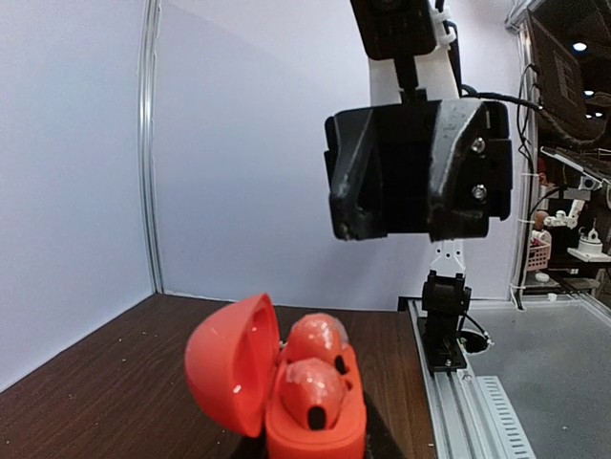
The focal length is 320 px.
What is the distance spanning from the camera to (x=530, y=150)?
24.57 inches

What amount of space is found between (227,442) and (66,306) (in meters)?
0.495

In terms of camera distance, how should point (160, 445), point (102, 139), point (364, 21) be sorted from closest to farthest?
point (364, 21), point (160, 445), point (102, 139)

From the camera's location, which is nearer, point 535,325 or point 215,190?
point 535,325

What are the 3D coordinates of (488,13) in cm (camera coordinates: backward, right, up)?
(-59.1, 43.9, 56.8)

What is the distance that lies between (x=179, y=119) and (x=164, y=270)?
1.460ft

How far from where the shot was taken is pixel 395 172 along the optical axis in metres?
0.161

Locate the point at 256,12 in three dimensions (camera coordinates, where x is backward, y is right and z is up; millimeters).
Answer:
(-702, -154, 602)

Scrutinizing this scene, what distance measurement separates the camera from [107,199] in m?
0.696

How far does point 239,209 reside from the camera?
32.17 inches

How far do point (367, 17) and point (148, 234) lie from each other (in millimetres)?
900

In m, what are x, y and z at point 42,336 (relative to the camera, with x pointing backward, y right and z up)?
(-0.479, -0.560, -0.199)

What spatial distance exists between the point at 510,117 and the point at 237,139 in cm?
68.6

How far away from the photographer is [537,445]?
0.287 meters

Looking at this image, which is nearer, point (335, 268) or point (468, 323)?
point (468, 323)

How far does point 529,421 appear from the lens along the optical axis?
0.331m

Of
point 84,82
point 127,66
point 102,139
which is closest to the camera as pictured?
point 84,82

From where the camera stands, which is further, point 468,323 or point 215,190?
point 215,190

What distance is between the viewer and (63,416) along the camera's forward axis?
335 millimetres

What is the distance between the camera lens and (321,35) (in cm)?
69.1

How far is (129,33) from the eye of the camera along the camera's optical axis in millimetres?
677

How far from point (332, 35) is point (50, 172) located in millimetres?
724

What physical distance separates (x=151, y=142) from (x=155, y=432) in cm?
76.2
